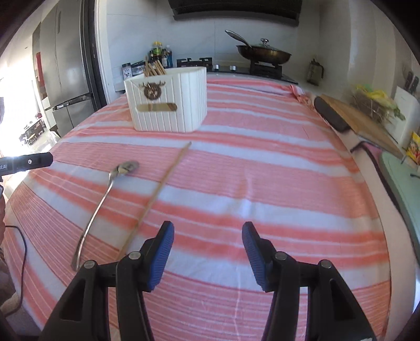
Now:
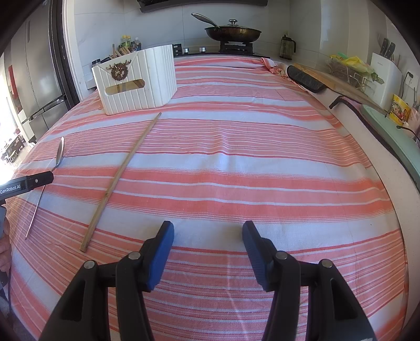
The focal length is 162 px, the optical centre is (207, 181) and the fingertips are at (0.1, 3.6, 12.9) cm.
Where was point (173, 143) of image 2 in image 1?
[201, 180]
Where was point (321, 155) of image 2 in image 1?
[334, 206]
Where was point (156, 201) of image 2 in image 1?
[183, 238]
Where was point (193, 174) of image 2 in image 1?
[218, 217]
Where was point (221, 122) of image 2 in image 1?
[247, 161]
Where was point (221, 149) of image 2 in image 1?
[245, 194]
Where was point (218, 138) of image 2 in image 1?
[243, 181]
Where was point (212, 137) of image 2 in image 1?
[238, 179]
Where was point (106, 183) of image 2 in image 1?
[136, 211]
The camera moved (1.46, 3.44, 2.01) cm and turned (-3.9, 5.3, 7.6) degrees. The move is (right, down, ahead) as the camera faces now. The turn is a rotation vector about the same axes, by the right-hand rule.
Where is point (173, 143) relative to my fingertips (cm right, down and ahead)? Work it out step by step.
Same point in image 1: (201, 180)
Lens distortion: small
With the camera's turn undone = (201, 180) rotated by (3.9, -5.3, -7.6) degrees = (185, 171)
Disparity in y = 171 − 143 = 28 px
Pixels from centre = 171 − 181 = -10 px
Depth = (focal length × move down − pixels from centre × move ahead) / disparity = (162 × 3.44 − (-10) × 2.01) / 28 = (557.28 − (-20.1)) / 28 = 577.38 / 28 = 20.6 cm
Right of the camera ≈ -4.5 cm
Down from the camera ≈ -5.0 cm
From the fingertips = (right, down, depth) − fingertips = (-4.5, -5.0, 20.6) − (0.1, 3.6, 12.9) = (-4.6, -8.6, 7.7) cm
Would closing now pinch that exact spot? no
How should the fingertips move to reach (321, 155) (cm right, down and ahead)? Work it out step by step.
Same point in image 1: (334, 206)
Lens distortion: too large to triangulate
Estimated depth ≈ 17.4 cm
Right of the camera ≈ 15.3 cm
Down from the camera ≈ -3.5 cm
From the fingertips = (right, down, depth) − fingertips = (15.3, -3.5, 17.4) − (0.1, 3.6, 12.9) = (15.2, -7.1, 4.5) cm
Would closing now pinch that exact spot? no
